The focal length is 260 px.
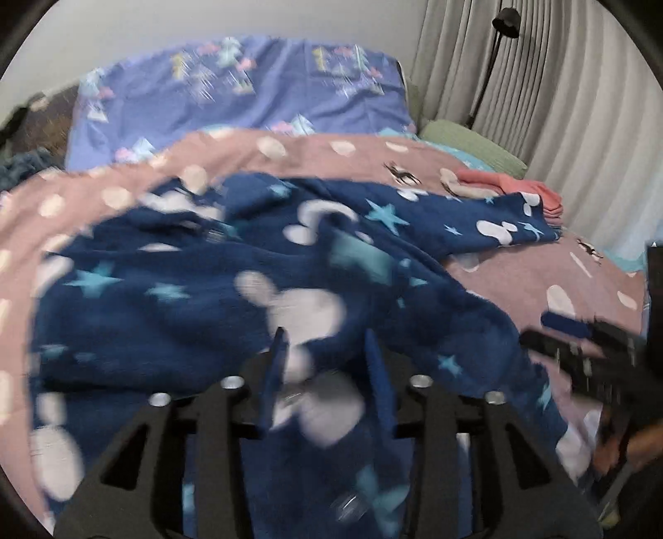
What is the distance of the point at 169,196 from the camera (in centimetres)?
25.6

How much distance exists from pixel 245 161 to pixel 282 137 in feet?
0.450

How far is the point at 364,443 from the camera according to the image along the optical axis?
120 mm

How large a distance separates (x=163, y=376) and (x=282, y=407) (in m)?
0.083

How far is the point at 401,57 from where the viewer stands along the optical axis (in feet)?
3.582

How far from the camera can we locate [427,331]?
0.632ft

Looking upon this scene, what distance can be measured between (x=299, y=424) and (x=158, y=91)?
107.5 centimetres

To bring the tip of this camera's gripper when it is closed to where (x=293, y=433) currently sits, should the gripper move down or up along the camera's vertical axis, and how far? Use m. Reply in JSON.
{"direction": "down", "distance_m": 0.056}

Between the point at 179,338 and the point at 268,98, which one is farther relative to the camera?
the point at 268,98

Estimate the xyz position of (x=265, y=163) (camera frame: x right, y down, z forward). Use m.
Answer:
(-0.142, -0.238, 0.522)

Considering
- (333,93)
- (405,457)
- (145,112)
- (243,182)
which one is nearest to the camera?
(405,457)

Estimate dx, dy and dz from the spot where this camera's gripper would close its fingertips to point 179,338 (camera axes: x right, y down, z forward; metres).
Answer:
(-0.105, 0.013, 0.021)

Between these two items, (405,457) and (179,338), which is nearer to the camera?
(405,457)

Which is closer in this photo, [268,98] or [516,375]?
[516,375]

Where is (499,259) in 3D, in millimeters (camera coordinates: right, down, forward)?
(236, -16, 298)

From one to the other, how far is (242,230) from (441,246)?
228mm

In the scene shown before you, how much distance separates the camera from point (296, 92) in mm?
838

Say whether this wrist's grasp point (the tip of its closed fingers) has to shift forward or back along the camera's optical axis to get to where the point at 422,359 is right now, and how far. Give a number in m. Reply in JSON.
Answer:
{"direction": "forward", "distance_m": 0.043}

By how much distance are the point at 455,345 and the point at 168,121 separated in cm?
101.7

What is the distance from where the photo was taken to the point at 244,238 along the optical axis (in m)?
0.247

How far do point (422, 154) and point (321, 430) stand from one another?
0.805 meters

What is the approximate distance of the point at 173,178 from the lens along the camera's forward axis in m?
0.297

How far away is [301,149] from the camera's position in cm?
59.3

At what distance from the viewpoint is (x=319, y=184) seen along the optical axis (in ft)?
1.081

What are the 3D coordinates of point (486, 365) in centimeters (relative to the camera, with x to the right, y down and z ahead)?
(12.7, 7.7, 16.7)

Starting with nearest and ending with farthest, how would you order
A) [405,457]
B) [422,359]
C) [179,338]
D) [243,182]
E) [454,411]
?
1. [454,411]
2. [405,457]
3. [179,338]
4. [422,359]
5. [243,182]

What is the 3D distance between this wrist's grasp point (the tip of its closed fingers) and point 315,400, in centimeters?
4.3
